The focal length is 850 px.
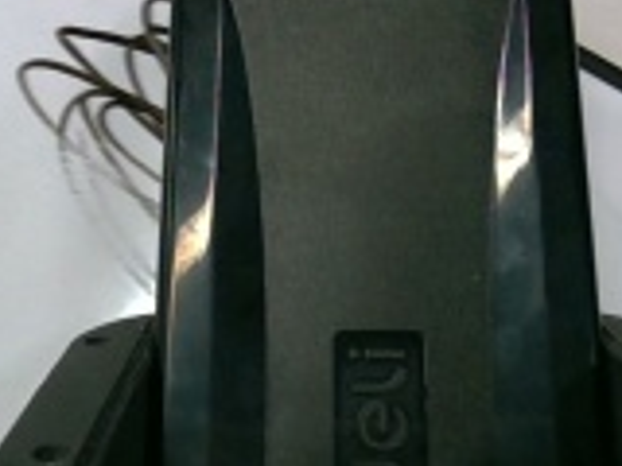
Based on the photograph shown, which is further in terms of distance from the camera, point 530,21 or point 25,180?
point 25,180

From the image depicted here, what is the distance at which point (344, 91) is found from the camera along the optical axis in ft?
0.294

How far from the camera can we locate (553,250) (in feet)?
0.280

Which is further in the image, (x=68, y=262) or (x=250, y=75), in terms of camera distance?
(x=68, y=262)

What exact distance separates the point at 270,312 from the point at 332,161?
0.055 ft

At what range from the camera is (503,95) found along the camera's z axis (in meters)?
0.090

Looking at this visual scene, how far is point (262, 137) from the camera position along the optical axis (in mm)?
88

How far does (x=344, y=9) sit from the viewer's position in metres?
0.093

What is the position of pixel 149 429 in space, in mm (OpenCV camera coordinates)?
(-16, 19, 80)

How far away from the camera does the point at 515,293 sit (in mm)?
84

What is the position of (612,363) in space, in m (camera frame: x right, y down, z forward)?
(0.029, 0.013, 0.081)

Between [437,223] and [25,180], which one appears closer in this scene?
[437,223]

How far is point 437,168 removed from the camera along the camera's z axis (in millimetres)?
87

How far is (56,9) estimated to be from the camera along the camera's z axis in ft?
0.455

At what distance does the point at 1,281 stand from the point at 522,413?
0.262 ft

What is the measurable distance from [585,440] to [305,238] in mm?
34

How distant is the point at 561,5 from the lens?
94 mm

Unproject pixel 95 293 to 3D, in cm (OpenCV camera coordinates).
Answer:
(-3.2, 0.9, 12.3)

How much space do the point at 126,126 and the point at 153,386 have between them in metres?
0.061

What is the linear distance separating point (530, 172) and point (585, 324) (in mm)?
16

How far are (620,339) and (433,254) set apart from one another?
0.021 m
